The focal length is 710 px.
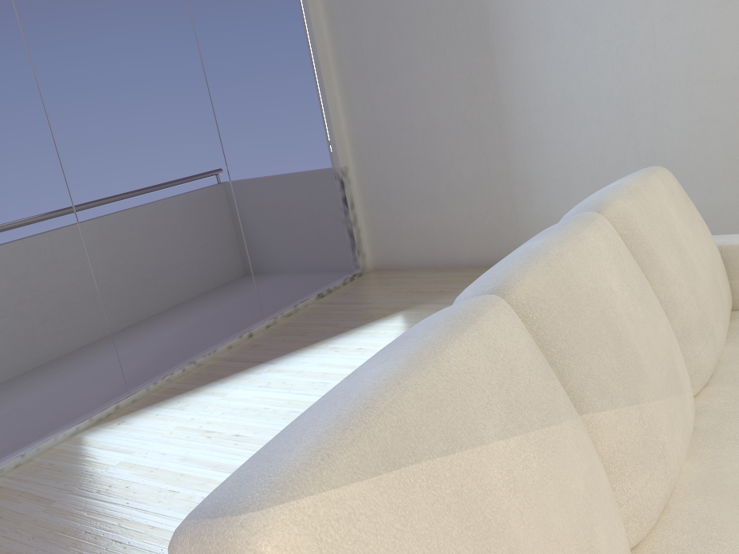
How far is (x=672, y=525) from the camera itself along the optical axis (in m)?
1.22

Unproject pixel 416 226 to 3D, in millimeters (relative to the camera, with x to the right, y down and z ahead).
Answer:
(320, -341, 4797)

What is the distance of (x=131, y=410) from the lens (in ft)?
10.9

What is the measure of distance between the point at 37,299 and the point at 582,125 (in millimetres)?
2957

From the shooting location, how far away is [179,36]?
3736 millimetres

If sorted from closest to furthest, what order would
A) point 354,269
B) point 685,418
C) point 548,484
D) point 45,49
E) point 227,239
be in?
point 548,484 < point 685,418 < point 45,49 < point 227,239 < point 354,269

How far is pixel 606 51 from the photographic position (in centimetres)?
380

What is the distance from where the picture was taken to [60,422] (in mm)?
3145

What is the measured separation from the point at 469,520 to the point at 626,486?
1.60 feet

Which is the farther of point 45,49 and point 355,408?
point 45,49

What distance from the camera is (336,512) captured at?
69 centimetres

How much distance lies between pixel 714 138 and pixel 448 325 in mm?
3251

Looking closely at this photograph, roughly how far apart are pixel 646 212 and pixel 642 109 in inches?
93.3

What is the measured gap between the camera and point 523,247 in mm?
1405

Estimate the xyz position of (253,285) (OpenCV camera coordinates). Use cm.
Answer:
(-68, 5, 416)

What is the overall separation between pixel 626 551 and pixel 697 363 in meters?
0.71

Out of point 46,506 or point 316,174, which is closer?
point 46,506

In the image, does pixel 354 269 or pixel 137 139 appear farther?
pixel 354 269

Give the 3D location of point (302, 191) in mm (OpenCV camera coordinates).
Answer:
(-429, -547, 4541)

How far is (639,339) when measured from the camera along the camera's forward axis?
52.7 inches

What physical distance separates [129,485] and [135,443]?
368 mm

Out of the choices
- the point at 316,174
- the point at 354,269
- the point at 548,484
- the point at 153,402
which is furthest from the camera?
the point at 354,269

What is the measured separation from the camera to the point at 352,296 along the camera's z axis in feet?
14.8
